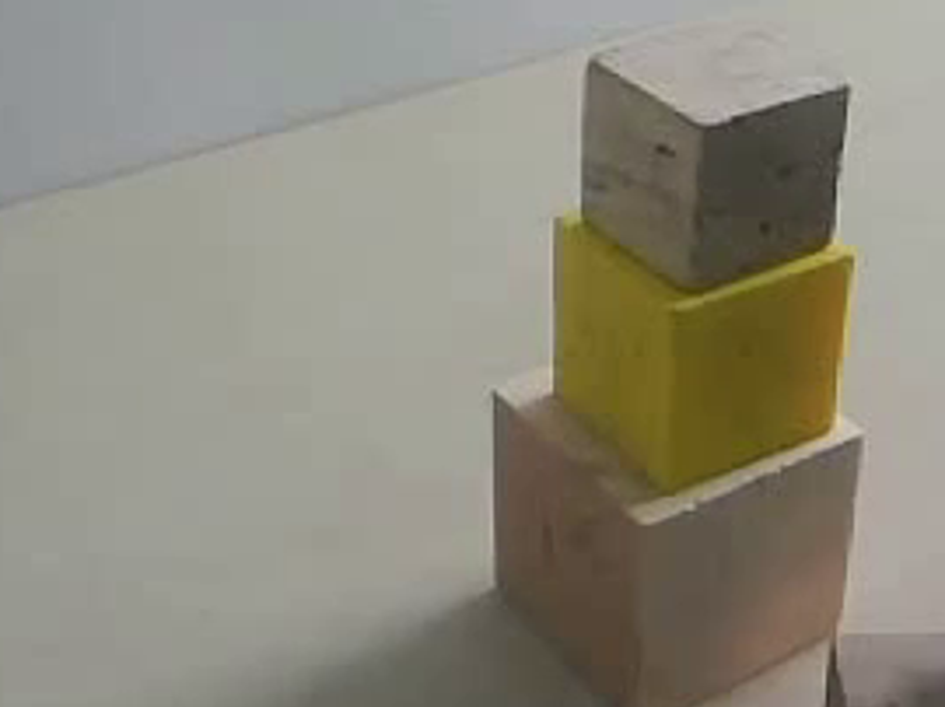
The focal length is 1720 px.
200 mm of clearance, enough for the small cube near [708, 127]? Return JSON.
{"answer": true}

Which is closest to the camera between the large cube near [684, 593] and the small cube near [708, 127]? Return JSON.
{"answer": "small cube"}

